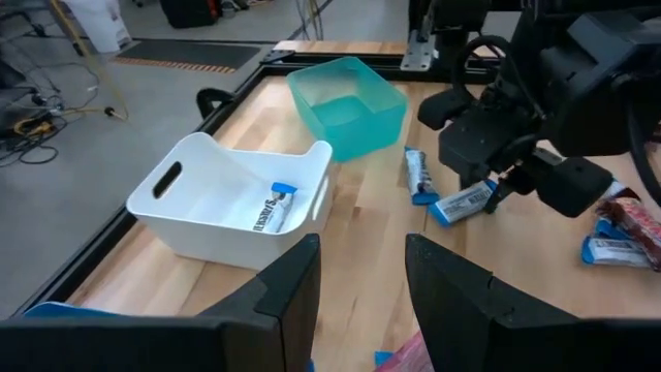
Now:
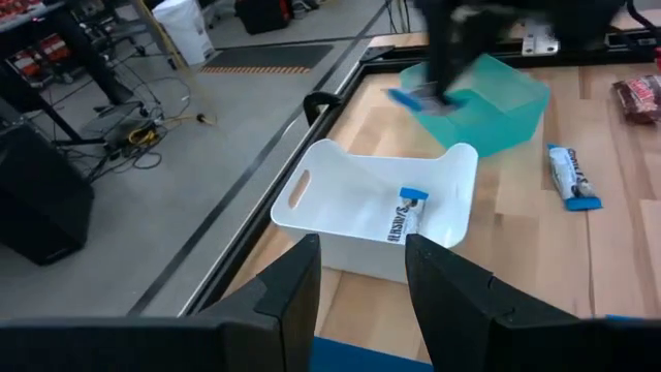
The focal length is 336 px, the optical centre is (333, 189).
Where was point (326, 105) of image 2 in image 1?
[219, 102]
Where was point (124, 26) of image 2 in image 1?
[17, 0]
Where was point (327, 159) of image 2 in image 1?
[201, 152]
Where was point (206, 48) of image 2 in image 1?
[121, 36]
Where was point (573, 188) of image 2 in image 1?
[419, 185]
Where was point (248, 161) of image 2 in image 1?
[157, 159]
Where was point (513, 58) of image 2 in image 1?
[393, 71]
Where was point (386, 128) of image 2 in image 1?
[274, 127]
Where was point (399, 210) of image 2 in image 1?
[267, 203]
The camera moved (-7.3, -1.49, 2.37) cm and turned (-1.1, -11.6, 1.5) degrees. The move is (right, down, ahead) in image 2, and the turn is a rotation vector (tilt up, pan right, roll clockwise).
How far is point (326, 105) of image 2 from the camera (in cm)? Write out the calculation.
In image 1: (219, 102)
Lens distortion: small
Corrected for the turn = (219, 102) rotated by (1.1, 11.6, -1.5) degrees = (288, 101)
Shift in x = 288 − 326 = -38 px
Pixels from centre = 288 − 333 = -45 px
Depth = (focal length × move right − pixels from centre × move ahead) ÷ shift = (336 × (-7.3) − (-45) × 2.37) ÷ (-38) = (-2452.8 − (-106.65)) ÷ (-38) = -2346.15 ÷ (-38) = 61.7 cm
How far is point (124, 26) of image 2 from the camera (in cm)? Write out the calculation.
In image 1: (17, 0)
Lens distortion: small
Corrected for the turn = (17, 0) rotated by (1.1, 11.6, -1.5) degrees = (120, 26)
Shift in x = 120 − 124 = -4 px, too small to triangulate
Depth by eye ≈ 408.0 cm
